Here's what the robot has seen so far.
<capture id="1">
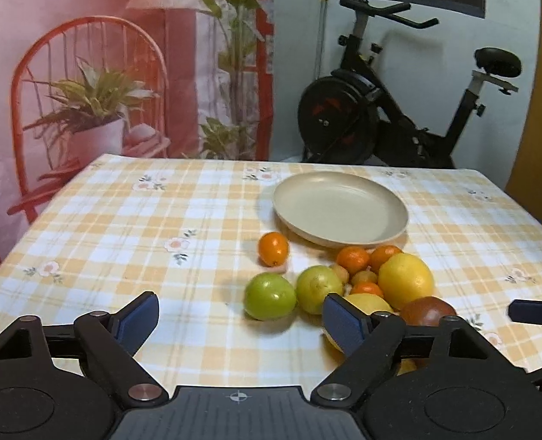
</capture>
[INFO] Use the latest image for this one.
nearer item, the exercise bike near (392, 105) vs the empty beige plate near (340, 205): The empty beige plate
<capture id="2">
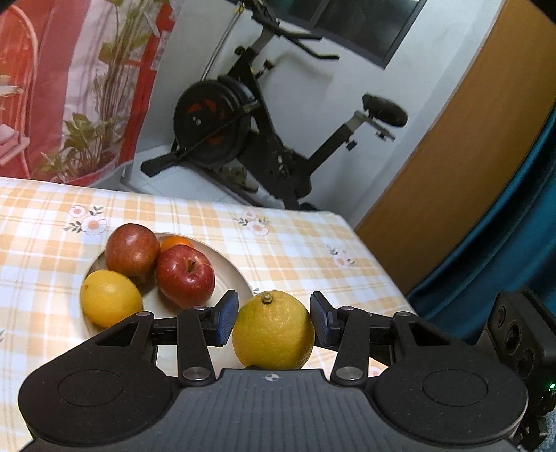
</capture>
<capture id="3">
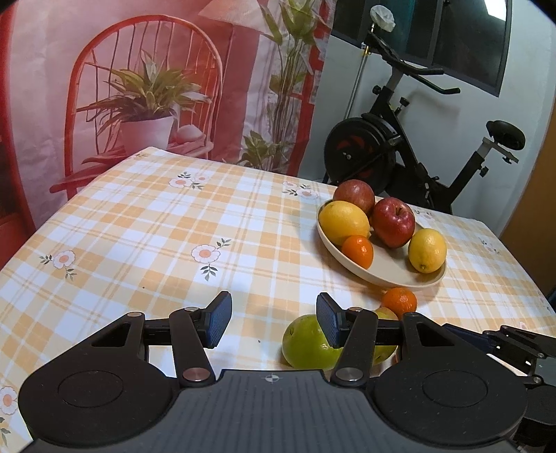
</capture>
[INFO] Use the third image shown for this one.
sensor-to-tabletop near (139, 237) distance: 27 centimetres
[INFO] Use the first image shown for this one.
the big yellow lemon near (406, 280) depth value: 29 centimetres
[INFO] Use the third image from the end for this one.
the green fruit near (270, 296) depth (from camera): 28 centimetres
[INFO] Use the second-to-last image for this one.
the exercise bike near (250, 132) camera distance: 118 centimetres
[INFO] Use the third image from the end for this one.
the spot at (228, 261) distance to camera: 37 centimetres
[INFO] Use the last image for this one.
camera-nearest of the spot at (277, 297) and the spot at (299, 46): The spot at (277, 297)
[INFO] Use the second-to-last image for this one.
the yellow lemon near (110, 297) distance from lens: 19 centimetres
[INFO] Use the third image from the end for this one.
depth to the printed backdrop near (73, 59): 50 centimetres
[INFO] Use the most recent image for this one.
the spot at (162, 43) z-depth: 41 centimetres
